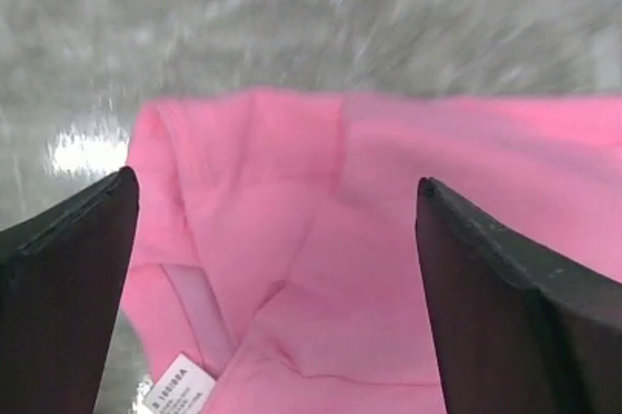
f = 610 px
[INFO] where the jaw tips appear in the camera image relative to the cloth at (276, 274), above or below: Above
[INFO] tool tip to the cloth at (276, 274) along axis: 4.1 cm
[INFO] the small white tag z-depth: 27.2 cm
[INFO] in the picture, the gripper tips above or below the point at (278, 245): Above
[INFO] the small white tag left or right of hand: Left
